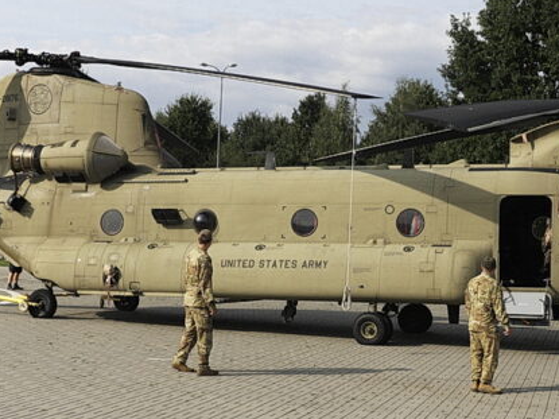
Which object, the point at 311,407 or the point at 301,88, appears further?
the point at 301,88

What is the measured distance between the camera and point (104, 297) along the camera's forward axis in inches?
756

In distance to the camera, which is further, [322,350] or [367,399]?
[322,350]

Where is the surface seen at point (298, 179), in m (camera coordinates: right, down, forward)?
(0.36, -0.54, 17.39)

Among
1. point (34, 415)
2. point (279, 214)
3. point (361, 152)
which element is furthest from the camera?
point (279, 214)

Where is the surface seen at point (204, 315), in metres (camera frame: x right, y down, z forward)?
(-0.95, 1.36, 12.06)

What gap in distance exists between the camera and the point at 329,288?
1622cm

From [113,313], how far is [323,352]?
6.89 meters

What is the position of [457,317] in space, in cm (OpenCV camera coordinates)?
(319, 193, 1672)

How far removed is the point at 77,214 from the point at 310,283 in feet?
17.8

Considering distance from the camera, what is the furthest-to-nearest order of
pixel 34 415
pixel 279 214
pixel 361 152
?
pixel 279 214 → pixel 361 152 → pixel 34 415

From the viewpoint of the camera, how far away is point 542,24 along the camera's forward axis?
136 ft

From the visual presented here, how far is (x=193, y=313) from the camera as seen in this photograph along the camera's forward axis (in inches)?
476

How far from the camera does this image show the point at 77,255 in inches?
729

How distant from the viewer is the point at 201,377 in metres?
12.1

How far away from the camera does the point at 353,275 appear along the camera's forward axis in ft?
52.8

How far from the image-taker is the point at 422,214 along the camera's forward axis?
1625 cm

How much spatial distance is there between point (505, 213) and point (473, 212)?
0.88 m

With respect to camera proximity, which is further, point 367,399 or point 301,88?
point 301,88

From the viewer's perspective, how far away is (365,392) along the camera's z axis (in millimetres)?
11236

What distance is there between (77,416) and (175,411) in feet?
3.26

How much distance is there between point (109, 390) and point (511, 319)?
7.12m

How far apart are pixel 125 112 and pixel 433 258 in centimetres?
746
